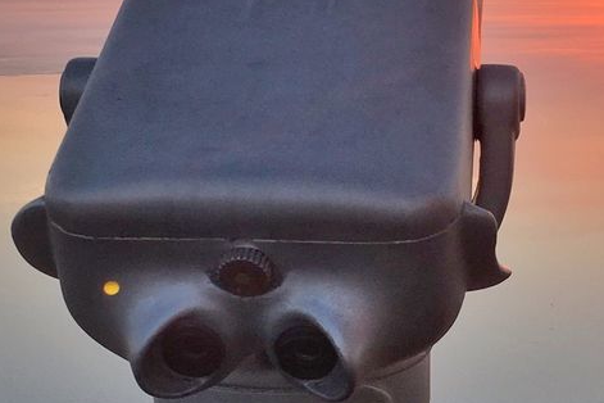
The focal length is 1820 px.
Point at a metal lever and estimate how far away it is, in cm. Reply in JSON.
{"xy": [498, 132], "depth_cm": 138.5}
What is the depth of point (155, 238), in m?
1.23
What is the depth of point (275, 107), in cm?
126.3
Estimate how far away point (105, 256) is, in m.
1.25
